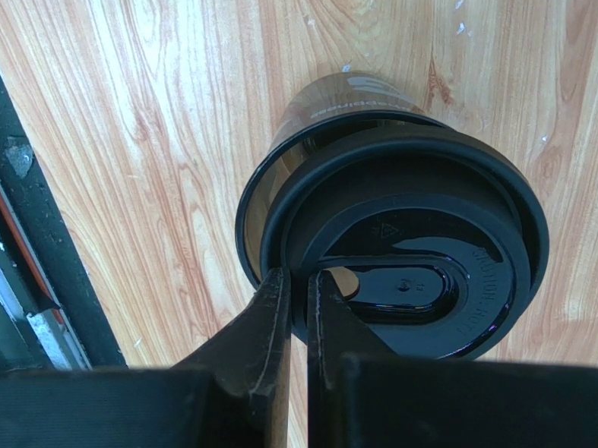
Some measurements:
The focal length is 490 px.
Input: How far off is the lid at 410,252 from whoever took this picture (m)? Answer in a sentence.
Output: I'd estimate 0.137 m.
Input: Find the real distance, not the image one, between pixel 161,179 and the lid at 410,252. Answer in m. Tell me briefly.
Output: roughly 0.162 m
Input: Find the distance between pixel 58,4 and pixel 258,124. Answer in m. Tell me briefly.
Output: Close to 0.101 m.
